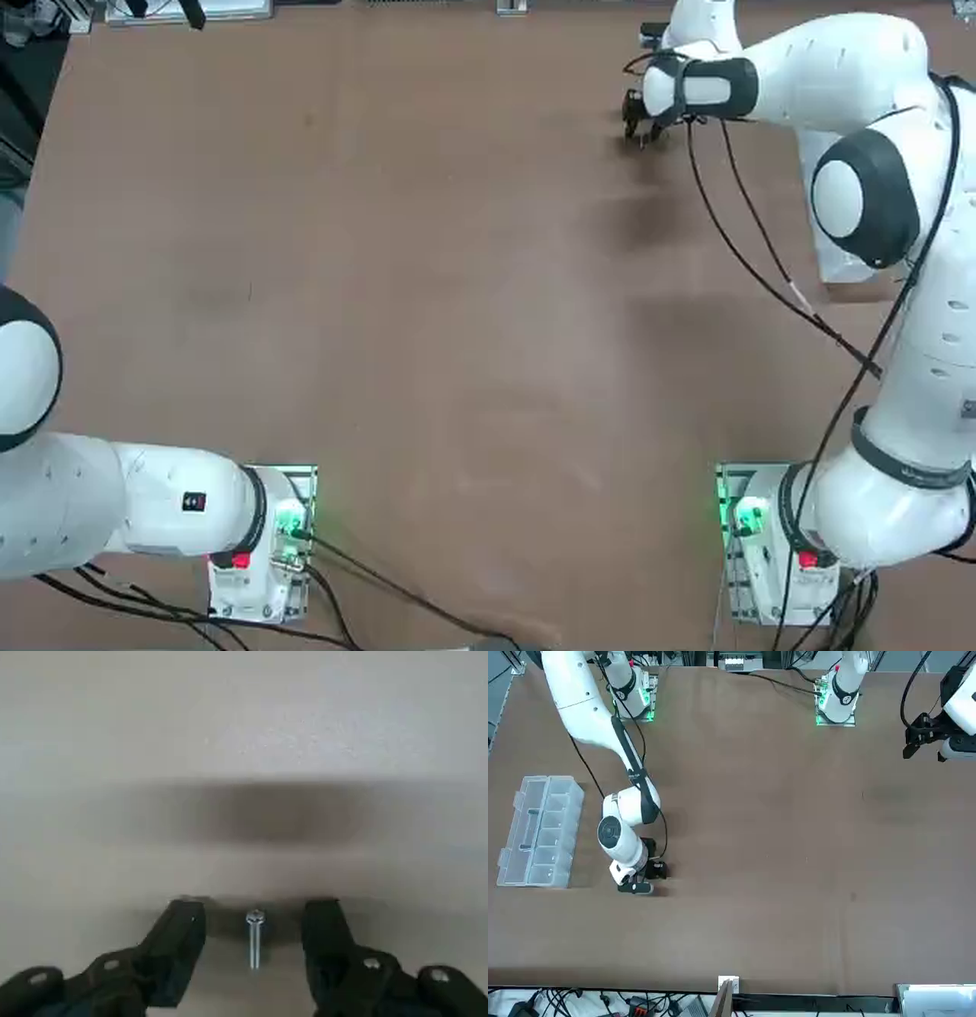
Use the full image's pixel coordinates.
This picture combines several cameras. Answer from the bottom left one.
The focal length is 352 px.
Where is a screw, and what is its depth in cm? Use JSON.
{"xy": [255, 944], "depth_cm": 16.3}
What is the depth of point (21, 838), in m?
0.17
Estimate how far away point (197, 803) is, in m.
0.16
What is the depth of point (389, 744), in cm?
15.5
